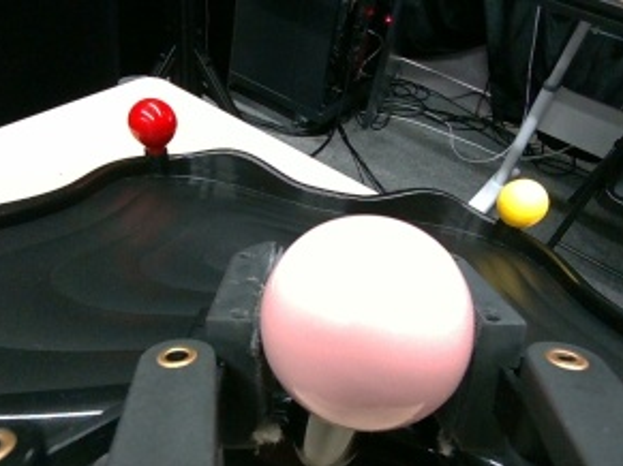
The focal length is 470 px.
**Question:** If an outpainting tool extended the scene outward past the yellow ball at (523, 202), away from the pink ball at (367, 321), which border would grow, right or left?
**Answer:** Right

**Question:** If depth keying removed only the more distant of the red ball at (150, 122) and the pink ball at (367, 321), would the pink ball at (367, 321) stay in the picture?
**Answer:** Yes

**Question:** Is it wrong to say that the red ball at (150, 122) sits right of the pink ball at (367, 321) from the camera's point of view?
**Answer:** Yes

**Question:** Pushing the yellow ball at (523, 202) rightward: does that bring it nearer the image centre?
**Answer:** No

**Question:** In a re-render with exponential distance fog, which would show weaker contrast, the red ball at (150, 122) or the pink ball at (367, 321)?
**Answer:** The red ball

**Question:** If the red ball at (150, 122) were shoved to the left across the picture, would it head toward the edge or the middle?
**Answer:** The edge

